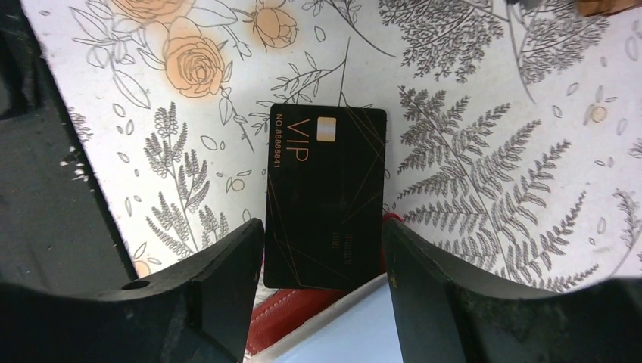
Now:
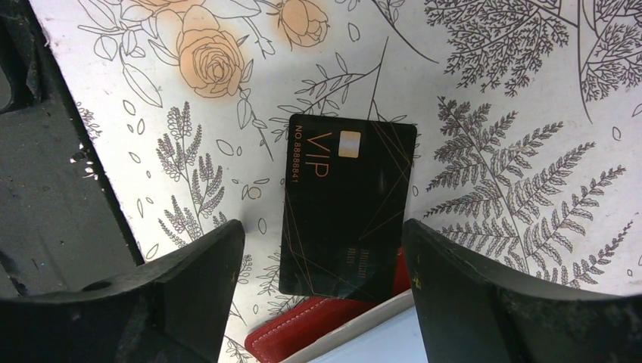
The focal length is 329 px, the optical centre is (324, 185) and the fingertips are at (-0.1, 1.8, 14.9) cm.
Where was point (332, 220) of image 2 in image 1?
[314, 204]
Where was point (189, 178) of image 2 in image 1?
[176, 174]
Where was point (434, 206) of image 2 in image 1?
[406, 188]
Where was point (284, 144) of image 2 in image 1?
[264, 136]
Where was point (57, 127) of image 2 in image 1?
[49, 132]
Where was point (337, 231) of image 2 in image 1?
[320, 216]
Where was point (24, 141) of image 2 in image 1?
[17, 147]
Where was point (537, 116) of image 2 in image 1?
[487, 99]
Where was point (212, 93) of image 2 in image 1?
[196, 93]
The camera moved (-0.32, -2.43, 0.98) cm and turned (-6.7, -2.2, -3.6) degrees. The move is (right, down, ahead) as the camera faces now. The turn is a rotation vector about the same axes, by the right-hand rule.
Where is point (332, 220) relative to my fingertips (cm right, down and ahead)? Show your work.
Same point in image 1: (314, 204)
Lens distortion: small
Corrected for the turn = (314, 204) rotated by (6.7, 2.2, 3.6) degrees = (327, 165)
Shift in y = 165 − 220 = -55 px
Pixels from centre = 165 − 185 = -20 px
Depth = (focal length × move down − pixels from centre × move ahead) ÷ shift = (329 × (-2.43) − (-20) × 0.98) ÷ (-55) = (-799.47 − (-19.6)) ÷ (-55) = -779.87 ÷ (-55) = 14.2 cm
Right of the camera = (x − centre x) × depth ÷ focal length = (332 − 324) × 14.2 ÷ 329 = 0.3 cm
Down from the camera = (y − centre y) × depth ÷ focal length = (220 − 185) × 14.2 ÷ 329 = 1.5 cm
From the fingertips = (right, down, depth) − fingertips = (0.3, 1.5, 14.2) − (-0.1, 1.8, 14.9) = (0.4, -0.3, -0.7) cm
Between the fingers? yes
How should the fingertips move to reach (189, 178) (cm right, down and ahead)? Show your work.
Same point in image 1: (176, 174)
Lens distortion: small
Corrected for the turn = (176, 174) rotated by (6.7, 2.2, 3.6) degrees = (191, 127)
Shift in y = 127 − 178 = -51 px
Pixels from centre = 127 − 185 = -58 px
Depth = (focal length × move down − pixels from centre × move ahead) ÷ shift = (329 × (-2.43) − (-58) × 0.98) ÷ (-51) = (-799.47 − (-56.84)) ÷ (-51) = -742.63 ÷ (-51) = 14.6 cm
Right of the camera = (x − centre x) × depth ÷ focal length = (189 − 324) × 14.6 ÷ 329 = -6.0 cm
Down from the camera = (y − centre y) × depth ÷ focal length = (178 − 185) × 14.6 ÷ 329 = -0.3 cm
From the fingertips = (right, down, depth) − fingertips = (-6.0, -0.3, 14.6) − (-0.1, 1.8, 14.9) = (-5.9, -2.1, -0.3) cm
Between the fingers? no
